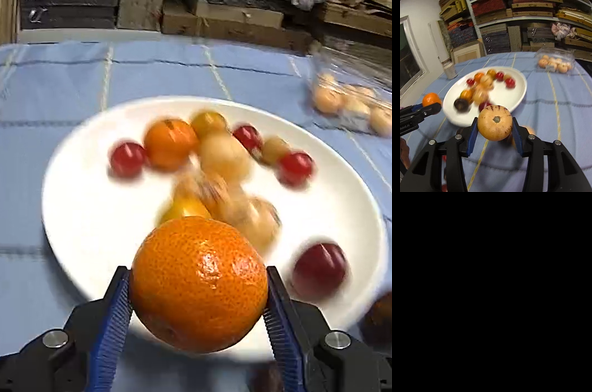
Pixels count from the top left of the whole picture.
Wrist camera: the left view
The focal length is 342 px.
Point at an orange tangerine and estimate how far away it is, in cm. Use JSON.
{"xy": [199, 283], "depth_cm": 9.9}
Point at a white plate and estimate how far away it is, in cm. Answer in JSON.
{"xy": [80, 222], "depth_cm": 22.2}
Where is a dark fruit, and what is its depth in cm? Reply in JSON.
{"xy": [390, 310], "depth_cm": 19.3}
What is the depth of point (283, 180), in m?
0.31
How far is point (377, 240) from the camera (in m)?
0.23
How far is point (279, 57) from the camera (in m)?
0.58
